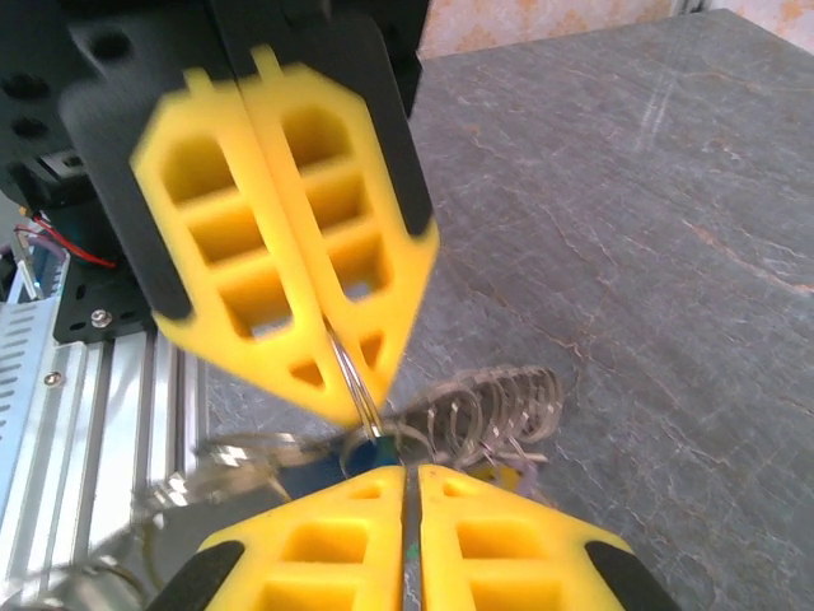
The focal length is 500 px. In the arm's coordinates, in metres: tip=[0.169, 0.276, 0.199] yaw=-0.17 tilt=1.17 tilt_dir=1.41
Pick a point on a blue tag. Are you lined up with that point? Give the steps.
Blue tag: pixel (369, 452)
Where the gripper would land, going straight down: below the picture
Gap right in the picture ≈ -0.008 m
Gap up in the picture ≈ 0.006 m
Picture right, in the arm's axes = (cos(yaw), sin(yaw)) = (cos(-0.17), sin(-0.17)) = (0.986, -0.169)
Picture up, in the arm's axes = (-sin(yaw), cos(yaw)) = (0.169, 0.986)
Move = gap right × picture right + gap up × picture up = -0.008 × (0.986, -0.169) + 0.006 × (0.169, 0.986) = (-0.007, 0.007) m
Goal = tip + move = (0.169, 0.276) + (-0.007, 0.007) = (0.162, 0.283) m
Distance to move = √((-0.007)² + 0.007²) = 0.010 m
Lined up (within 0.02 m)? 0.010 < 0.02, so yes
